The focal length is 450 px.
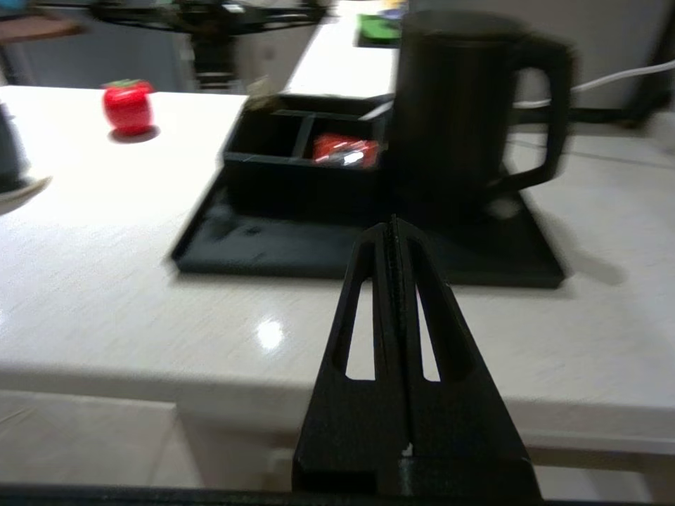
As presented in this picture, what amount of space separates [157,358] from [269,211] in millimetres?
186

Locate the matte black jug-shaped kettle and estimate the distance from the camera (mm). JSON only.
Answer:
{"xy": [458, 106], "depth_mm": 389}

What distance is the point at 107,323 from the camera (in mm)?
339

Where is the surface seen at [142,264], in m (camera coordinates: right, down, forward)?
(-0.165, 0.010, 0.389)

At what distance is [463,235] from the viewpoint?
1.428 feet

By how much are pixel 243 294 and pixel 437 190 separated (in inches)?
8.41

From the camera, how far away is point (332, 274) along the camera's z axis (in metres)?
0.378

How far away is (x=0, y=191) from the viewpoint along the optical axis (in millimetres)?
480

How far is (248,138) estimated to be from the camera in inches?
19.57

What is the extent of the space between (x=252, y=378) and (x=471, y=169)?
0.275m

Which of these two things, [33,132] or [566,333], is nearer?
[566,333]

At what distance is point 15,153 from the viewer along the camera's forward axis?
512 mm

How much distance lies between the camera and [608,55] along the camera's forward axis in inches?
26.42

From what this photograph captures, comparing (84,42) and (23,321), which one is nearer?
(23,321)

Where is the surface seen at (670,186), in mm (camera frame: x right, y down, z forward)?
(406, -81, 530)

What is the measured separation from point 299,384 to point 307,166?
8.87 inches

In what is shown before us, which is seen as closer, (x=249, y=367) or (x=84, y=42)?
(x=249, y=367)

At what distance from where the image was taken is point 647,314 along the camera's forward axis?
35.9 cm
